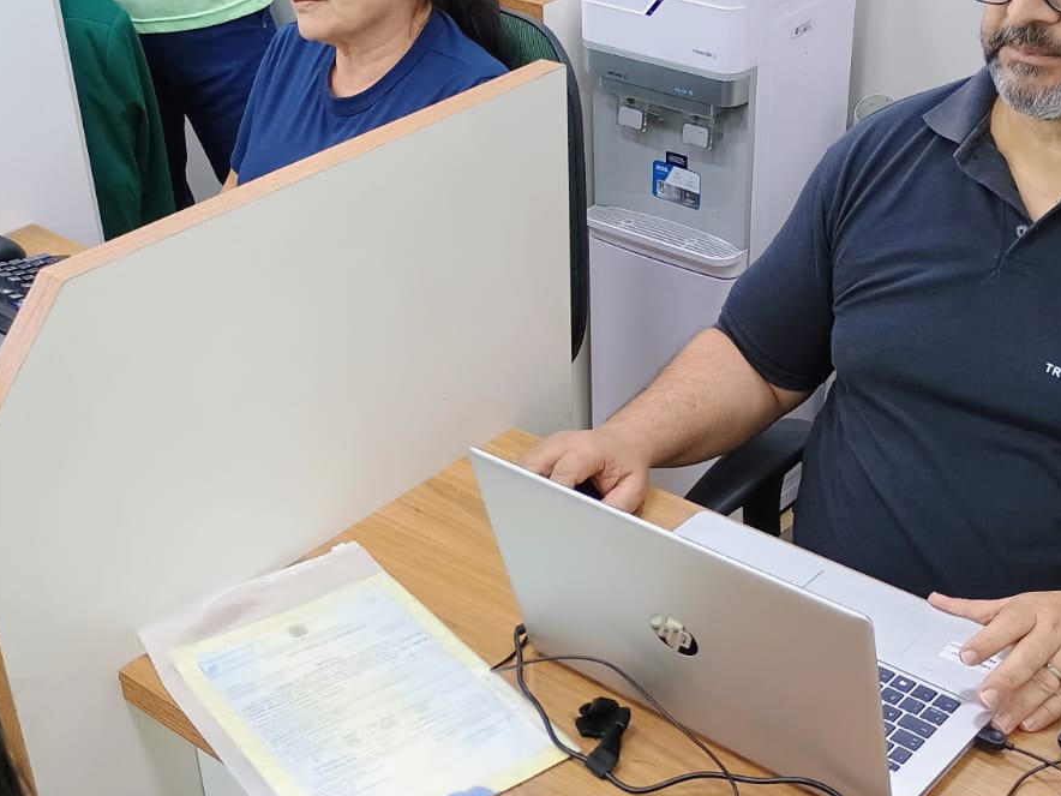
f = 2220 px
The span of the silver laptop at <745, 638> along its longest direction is 1.1 feet.
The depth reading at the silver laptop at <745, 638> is 4.4 feet.
